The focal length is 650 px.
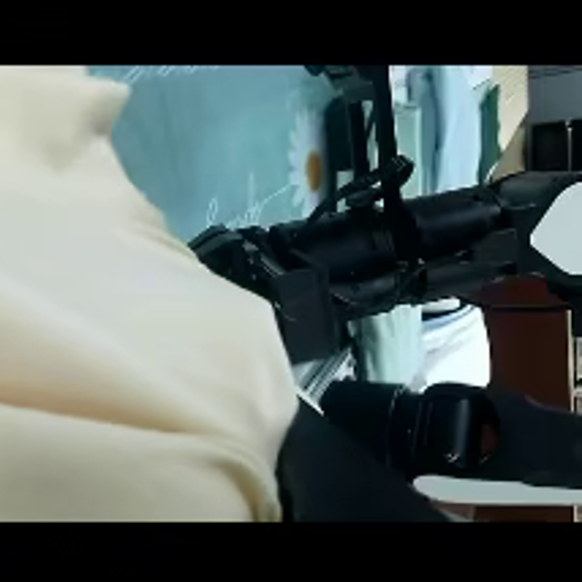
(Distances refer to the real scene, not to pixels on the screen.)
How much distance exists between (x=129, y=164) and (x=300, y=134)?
255mm

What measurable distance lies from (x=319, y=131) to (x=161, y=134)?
0.879 feet

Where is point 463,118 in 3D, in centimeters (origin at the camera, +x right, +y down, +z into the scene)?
(26.6, -26.6, 102.4)

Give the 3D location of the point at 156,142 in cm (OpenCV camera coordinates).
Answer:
(-8.5, -9.4, 41.3)

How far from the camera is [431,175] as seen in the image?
0.964m

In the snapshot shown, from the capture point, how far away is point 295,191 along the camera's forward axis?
603 mm

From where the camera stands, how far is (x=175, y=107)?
0.430 meters

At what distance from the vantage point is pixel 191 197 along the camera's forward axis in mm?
448

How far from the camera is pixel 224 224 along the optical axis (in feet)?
1.599

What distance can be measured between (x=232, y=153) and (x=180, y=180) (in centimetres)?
7.3

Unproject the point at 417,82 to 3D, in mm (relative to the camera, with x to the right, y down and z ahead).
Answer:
(179, -296, 941)

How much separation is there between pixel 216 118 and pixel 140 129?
0.090m

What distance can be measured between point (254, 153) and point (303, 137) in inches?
4.09

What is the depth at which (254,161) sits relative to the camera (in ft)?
1.731

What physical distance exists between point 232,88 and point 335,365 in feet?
1.014

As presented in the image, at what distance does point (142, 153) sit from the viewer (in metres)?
0.400

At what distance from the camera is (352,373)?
0.723 meters

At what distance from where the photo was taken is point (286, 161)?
1.913 ft
